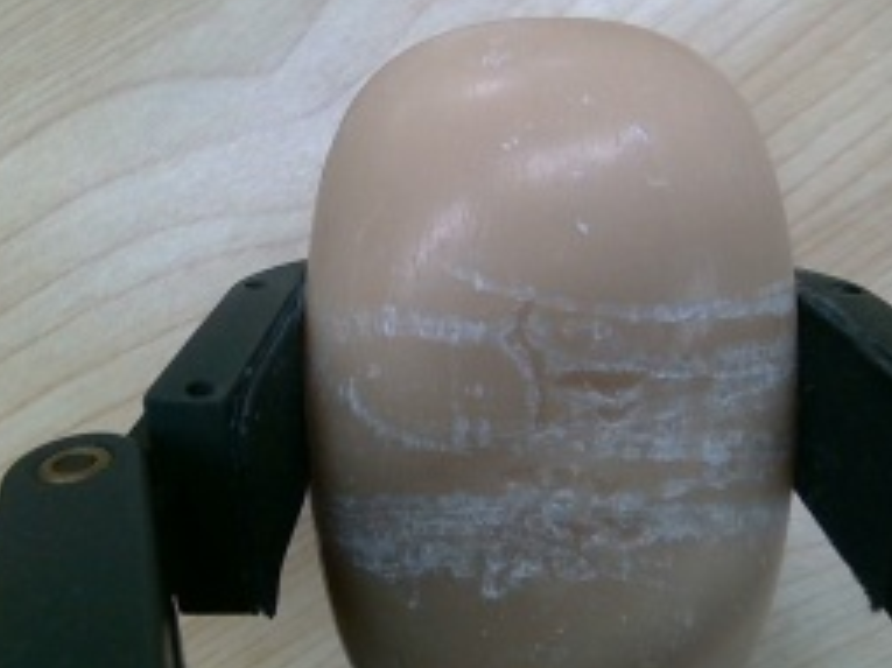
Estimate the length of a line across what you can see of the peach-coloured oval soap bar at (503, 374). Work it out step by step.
True span ≈ 4.8 cm
Endpoints: (309, 374), (792, 374)
Span in the image = 792 - 309 = 483 px
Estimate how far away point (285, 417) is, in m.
0.078
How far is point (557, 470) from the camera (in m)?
0.070
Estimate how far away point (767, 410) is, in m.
0.073
